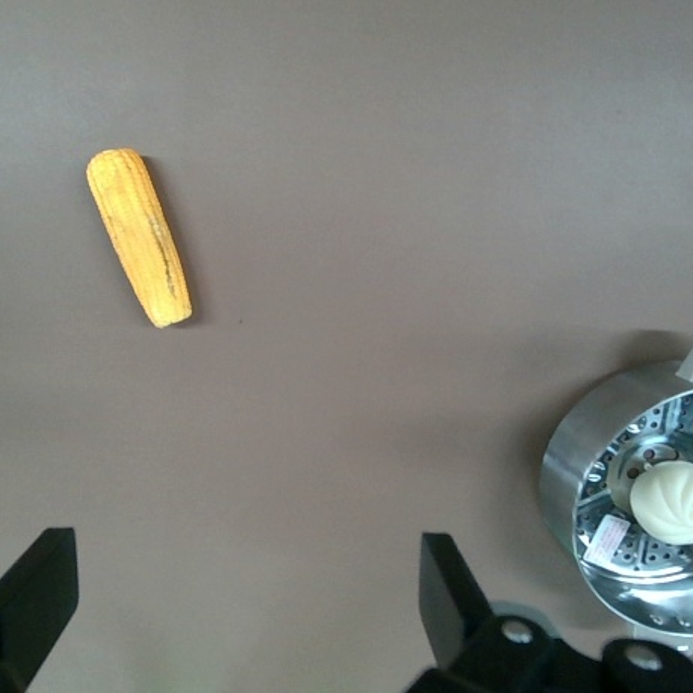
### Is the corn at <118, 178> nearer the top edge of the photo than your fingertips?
yes

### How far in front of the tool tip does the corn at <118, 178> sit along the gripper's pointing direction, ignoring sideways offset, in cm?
33.1 centimeters

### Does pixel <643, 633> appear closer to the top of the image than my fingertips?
no

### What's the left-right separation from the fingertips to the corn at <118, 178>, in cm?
12.7 centimeters to the left

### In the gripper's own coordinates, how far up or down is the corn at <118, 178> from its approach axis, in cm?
14.8 centimeters up

